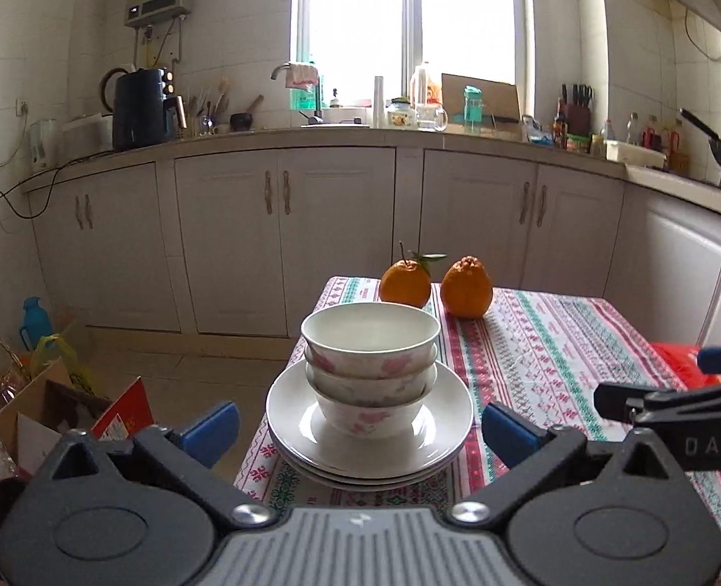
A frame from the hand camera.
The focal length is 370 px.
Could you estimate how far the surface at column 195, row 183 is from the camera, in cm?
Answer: 112.4
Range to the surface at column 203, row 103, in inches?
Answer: 54.7
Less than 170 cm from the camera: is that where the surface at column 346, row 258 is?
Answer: yes
